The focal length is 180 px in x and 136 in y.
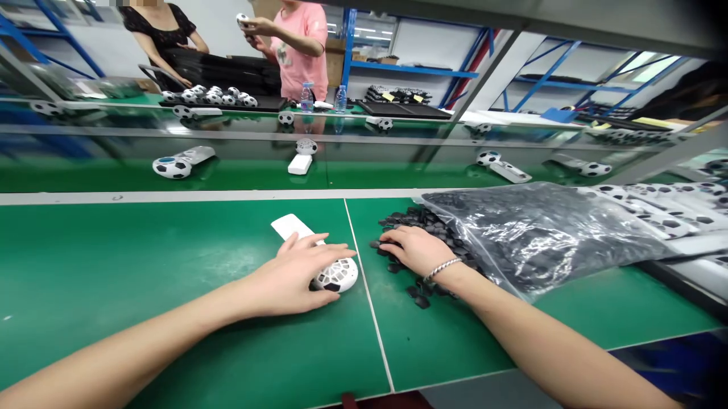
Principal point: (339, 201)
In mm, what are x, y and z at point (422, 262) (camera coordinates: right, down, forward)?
(106, 103, 227)

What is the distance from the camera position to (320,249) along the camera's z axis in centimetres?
22.9

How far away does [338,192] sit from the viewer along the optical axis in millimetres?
420

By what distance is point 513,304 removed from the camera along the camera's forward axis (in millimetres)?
188

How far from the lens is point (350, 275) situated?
22.1 cm

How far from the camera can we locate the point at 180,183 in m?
0.442

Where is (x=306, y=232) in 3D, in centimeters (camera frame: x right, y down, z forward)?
(-5.2, 6.4, 28.1)

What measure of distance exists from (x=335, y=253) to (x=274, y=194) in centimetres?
24.3

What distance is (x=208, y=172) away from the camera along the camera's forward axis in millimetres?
496

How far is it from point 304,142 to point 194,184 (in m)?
0.325

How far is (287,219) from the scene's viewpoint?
0.302 metres

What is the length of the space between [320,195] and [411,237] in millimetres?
230

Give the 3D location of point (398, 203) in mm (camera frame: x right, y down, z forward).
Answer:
(131, 3, 395)

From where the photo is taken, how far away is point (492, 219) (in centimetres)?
30.3

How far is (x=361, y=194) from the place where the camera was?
0.413 metres

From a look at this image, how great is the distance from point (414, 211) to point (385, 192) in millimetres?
89
